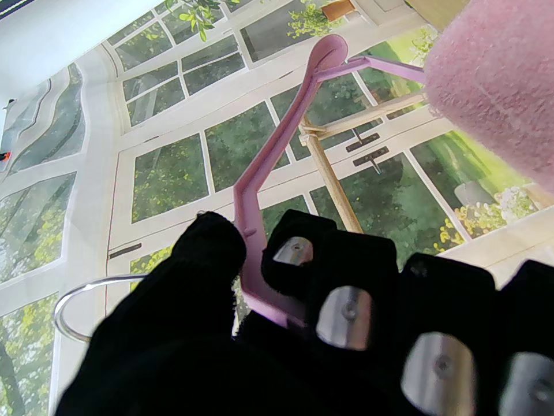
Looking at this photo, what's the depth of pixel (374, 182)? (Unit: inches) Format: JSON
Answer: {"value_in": 23.8}
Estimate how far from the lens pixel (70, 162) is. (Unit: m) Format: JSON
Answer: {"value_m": 0.875}
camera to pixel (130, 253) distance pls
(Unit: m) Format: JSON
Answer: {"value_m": 0.684}
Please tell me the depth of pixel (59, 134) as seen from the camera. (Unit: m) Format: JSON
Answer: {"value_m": 0.951}
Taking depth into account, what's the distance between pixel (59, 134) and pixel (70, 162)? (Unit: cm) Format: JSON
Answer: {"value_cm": 13.8}
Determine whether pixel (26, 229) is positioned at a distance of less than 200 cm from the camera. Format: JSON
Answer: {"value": true}
